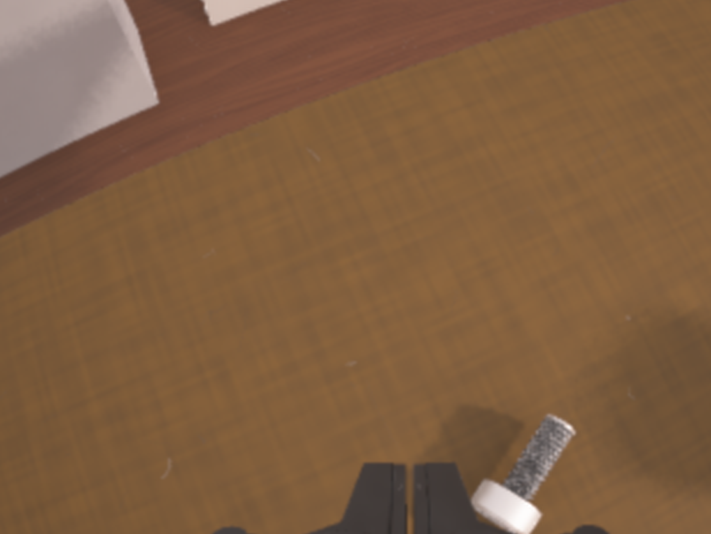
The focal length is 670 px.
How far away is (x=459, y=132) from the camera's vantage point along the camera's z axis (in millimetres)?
360

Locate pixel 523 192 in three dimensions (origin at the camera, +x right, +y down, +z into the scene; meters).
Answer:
(0.089, -0.040, 0.345)

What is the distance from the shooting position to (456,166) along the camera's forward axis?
0.352m

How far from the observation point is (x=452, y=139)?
35.8 centimetres

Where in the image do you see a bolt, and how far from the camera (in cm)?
(523,479), 27.4 cm

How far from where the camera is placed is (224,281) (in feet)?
1.101

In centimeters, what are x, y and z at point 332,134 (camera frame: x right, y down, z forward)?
(-1.3, -7.2, 36.2)

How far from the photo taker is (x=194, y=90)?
4.856 feet

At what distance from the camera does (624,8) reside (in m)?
0.390

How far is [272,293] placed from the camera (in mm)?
332

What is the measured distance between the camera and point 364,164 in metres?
0.355
